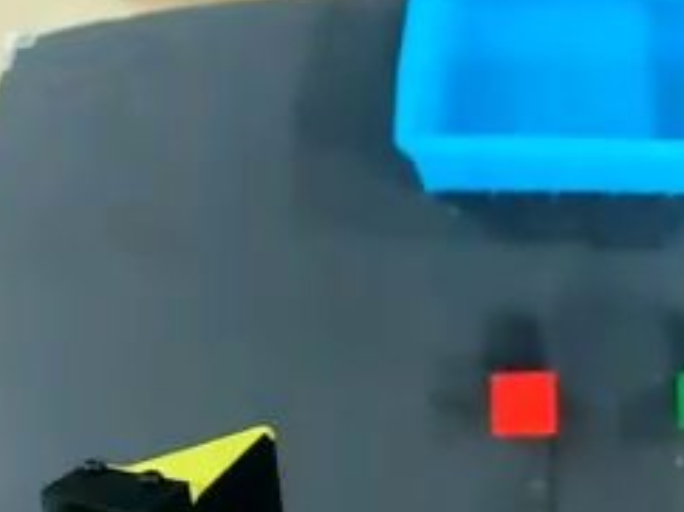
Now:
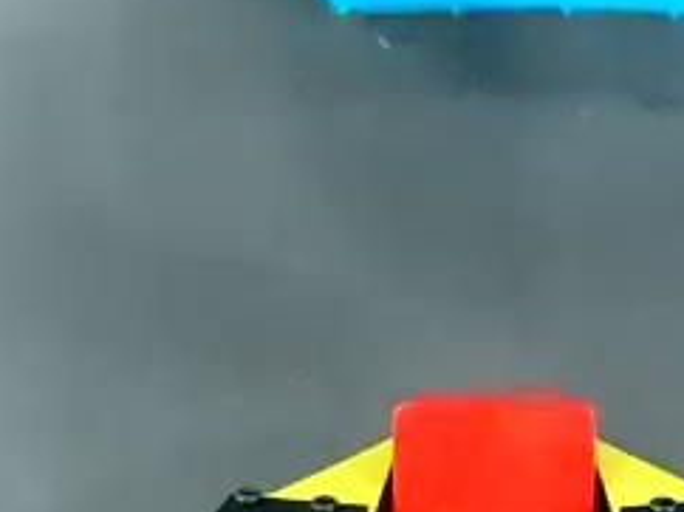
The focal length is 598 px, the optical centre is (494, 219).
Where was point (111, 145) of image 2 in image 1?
[290, 258]
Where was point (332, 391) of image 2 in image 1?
[430, 394]
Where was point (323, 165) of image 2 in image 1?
[424, 278]
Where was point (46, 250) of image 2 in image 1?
[247, 318]
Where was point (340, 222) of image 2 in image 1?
[434, 308]
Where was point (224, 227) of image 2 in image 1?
[369, 309]
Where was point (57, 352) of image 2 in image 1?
[258, 377]
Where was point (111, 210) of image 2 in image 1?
[294, 297]
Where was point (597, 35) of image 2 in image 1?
[569, 207]
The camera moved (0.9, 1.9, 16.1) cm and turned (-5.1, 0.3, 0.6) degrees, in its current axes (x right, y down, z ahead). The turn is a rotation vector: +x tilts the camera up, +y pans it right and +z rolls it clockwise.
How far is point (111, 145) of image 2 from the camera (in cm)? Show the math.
In image 1: (290, 258)
Lens distortion: too large to triangulate
Depth ≈ 17.0 cm
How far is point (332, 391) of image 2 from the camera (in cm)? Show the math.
In image 1: (430, 394)
Lens distortion: too large to triangulate
Depth ≈ 15.3 cm
